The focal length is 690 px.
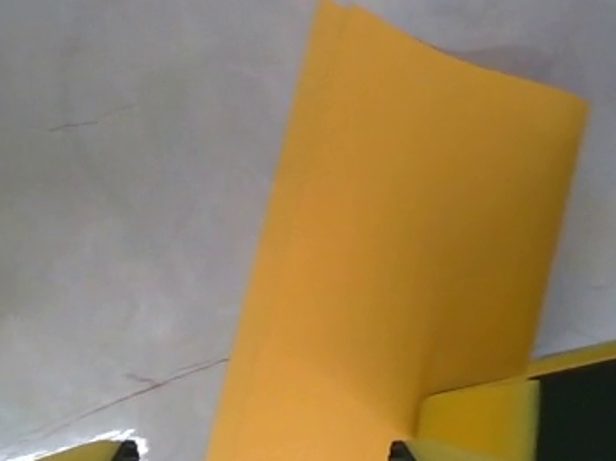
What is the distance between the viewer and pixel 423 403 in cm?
19.5

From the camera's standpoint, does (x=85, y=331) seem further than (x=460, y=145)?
No

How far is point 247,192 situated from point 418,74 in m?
0.058

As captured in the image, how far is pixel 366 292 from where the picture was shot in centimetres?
17.4

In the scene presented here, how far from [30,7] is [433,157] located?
10.9cm

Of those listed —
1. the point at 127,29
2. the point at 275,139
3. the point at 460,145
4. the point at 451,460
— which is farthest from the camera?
the point at 460,145

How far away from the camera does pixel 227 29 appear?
132mm

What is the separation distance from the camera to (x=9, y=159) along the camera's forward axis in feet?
0.353

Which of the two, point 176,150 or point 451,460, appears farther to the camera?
point 176,150

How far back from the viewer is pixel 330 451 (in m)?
0.175

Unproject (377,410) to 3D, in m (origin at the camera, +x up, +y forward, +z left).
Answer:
(-0.048, 0.185, -0.018)

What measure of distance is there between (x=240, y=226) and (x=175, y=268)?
0.056ft

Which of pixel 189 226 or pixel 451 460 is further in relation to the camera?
pixel 189 226

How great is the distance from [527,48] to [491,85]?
0.064ft

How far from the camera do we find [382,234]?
17.4 centimetres

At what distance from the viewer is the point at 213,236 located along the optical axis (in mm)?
138

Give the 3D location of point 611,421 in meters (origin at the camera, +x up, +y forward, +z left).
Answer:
(-0.038, 0.141, -0.060)

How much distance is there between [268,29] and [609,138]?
6.22 inches

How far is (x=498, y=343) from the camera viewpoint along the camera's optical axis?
0.725ft

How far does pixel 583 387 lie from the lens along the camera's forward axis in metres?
0.144

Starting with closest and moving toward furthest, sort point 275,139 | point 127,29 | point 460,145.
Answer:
point 127,29, point 275,139, point 460,145

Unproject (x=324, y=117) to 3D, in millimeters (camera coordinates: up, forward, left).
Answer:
(25, 153, -4)

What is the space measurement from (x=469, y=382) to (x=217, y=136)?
12.1 centimetres
